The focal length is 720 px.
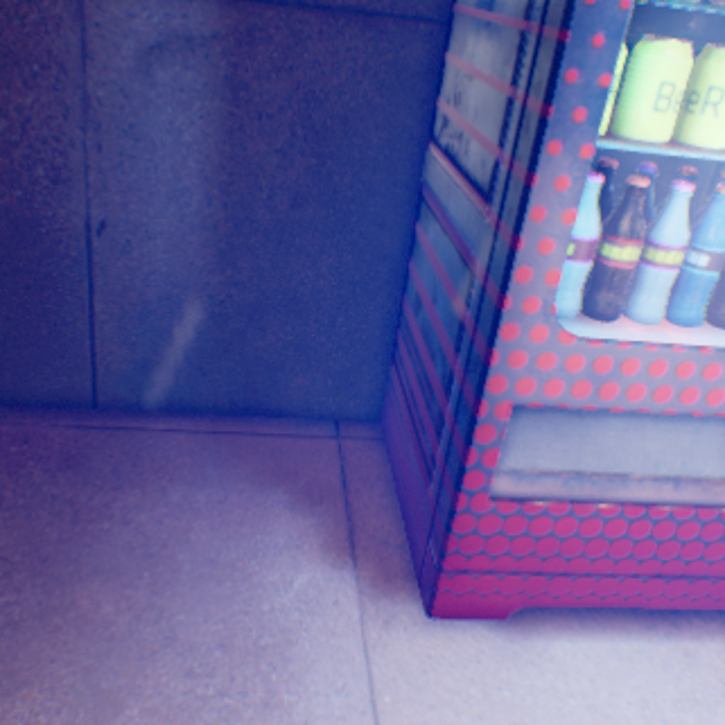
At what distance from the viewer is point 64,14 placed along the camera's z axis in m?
1.81

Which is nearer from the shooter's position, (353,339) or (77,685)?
(77,685)

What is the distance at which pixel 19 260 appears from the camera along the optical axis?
6.98 ft

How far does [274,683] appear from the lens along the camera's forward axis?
1625 mm

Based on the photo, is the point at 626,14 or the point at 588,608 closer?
the point at 626,14

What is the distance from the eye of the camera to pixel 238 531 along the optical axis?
2006 millimetres

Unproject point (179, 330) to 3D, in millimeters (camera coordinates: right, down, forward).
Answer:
(-590, -106, 2303)

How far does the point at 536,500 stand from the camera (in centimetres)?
171

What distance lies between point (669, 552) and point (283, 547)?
3.20 feet

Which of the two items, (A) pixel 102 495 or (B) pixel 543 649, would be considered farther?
(A) pixel 102 495

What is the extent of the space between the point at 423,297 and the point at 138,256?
0.87 m

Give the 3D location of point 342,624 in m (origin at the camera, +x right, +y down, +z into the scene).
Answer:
(-0.05, 0.62, 1.79)

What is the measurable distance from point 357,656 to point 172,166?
1389mm

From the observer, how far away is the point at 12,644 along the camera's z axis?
1.61 meters

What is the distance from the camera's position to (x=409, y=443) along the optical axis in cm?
211

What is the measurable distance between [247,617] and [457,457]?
637mm

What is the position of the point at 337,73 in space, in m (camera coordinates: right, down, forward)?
(-0.07, -0.81, 1.96)

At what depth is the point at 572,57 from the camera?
1207 millimetres

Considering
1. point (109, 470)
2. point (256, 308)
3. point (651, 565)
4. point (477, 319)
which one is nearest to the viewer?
point (477, 319)

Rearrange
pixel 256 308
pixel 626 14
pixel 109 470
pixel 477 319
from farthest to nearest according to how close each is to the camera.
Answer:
pixel 256 308 → pixel 109 470 → pixel 477 319 → pixel 626 14

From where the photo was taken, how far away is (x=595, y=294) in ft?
5.41

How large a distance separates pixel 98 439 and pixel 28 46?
1.16 m

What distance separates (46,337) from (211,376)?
20.9 inches
